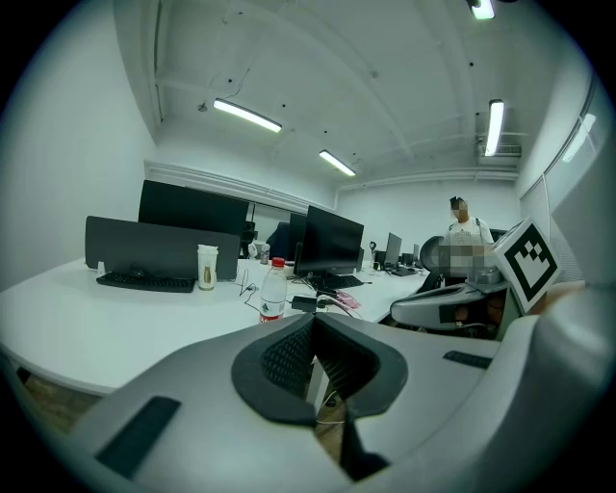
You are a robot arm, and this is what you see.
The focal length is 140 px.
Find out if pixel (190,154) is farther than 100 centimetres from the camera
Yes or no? yes
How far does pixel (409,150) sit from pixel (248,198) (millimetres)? 4073 millimetres
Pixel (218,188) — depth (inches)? 108.6 inches
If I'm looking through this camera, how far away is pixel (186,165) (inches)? 84.7 inches
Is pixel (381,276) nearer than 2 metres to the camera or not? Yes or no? yes
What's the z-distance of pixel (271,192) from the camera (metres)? 3.395 metres
